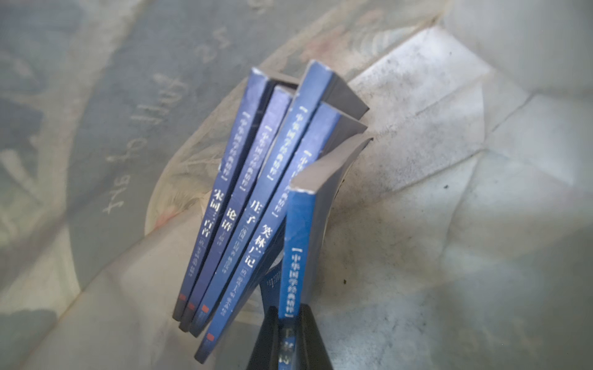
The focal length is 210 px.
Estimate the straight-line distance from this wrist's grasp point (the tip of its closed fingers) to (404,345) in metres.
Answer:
0.116

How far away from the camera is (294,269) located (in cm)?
7.6

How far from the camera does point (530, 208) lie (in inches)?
5.04

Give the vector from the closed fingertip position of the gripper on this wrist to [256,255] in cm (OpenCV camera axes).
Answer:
(-1.6, -2.3, 0.5)

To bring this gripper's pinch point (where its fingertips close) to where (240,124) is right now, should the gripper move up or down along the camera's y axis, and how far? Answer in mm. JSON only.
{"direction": "up", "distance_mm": 79}

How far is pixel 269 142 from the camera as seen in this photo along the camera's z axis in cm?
9.2

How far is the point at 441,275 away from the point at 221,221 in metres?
0.156

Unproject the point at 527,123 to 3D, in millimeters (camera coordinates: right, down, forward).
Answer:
(154, -42, 134)

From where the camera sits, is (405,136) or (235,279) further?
(405,136)

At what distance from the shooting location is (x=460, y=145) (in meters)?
0.152

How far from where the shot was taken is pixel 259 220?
9.8cm

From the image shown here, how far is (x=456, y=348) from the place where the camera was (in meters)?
0.135

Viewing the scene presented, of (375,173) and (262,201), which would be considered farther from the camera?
(375,173)

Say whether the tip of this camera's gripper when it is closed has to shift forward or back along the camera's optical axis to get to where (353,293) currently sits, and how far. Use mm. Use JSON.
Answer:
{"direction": "forward", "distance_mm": 88}

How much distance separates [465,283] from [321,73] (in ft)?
0.521

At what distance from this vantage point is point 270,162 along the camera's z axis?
9.1cm

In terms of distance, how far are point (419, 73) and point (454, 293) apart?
15.2cm

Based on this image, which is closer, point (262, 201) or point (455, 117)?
point (262, 201)

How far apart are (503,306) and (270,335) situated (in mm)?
150

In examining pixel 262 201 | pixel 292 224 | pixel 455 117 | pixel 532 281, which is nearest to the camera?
pixel 292 224

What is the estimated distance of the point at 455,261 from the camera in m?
0.146

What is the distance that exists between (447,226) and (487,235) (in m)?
0.022

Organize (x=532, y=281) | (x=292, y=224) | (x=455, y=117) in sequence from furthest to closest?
(x=455, y=117)
(x=532, y=281)
(x=292, y=224)

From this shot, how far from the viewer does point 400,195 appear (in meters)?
0.173

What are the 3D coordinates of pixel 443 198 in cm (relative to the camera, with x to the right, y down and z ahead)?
(11.5, 0.4, 15.5)

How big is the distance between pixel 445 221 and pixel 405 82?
0.341ft

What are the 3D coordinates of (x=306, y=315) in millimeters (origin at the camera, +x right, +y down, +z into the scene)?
(7, 46, 83)
